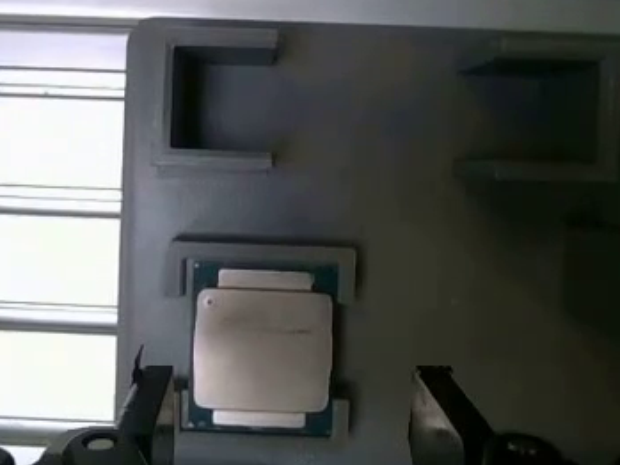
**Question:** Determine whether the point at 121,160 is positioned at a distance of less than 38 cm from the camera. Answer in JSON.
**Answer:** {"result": true}

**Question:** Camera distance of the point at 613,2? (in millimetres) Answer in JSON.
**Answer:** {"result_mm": 235}

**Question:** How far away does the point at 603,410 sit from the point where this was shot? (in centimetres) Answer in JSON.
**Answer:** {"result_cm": 24.5}

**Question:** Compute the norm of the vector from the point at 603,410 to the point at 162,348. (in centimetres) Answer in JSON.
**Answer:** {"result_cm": 14.6}

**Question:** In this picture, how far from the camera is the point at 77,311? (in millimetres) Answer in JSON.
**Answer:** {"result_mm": 233}

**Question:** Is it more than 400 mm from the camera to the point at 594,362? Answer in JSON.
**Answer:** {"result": false}

